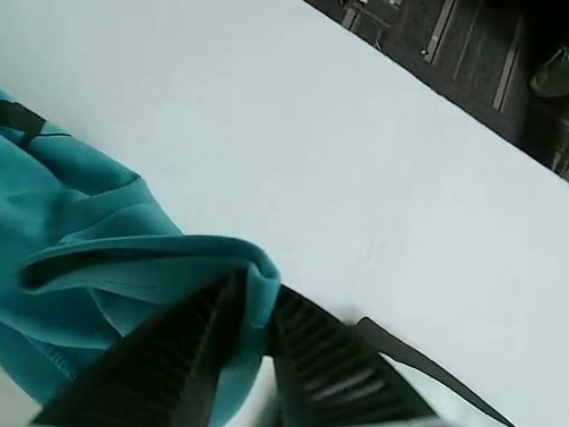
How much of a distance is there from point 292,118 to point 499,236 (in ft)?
0.579

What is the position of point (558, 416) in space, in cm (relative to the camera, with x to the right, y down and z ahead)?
(19.2, 14.2, 36.0)

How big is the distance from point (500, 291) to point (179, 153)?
244 mm

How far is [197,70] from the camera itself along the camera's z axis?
12.87 inches

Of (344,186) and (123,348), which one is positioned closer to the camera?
(123,348)

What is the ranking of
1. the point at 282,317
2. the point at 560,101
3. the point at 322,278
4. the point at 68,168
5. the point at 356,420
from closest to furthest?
the point at 356,420 < the point at 282,317 < the point at 68,168 < the point at 322,278 < the point at 560,101

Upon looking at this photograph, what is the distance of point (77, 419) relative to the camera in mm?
83

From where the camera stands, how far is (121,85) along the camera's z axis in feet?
1.011

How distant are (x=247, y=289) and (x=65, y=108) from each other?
0.213 meters

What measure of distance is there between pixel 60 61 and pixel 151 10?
67mm

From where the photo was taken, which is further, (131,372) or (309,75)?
(309,75)

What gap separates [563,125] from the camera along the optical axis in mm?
1480

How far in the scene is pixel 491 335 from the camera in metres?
0.356

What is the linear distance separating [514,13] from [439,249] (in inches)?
56.34

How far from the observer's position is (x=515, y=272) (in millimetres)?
376

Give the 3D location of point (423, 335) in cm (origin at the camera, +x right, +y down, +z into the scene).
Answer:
(9.2, 8.1, 33.9)

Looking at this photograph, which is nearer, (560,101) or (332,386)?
(332,386)

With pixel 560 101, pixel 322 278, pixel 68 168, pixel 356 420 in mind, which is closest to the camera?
pixel 356 420

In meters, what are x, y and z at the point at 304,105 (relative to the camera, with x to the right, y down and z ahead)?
(0.014, -0.073, 0.348)

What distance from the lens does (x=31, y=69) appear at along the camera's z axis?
292mm

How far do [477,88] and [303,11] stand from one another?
3.858 feet

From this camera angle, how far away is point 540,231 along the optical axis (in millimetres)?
392

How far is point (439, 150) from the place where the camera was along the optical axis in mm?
378
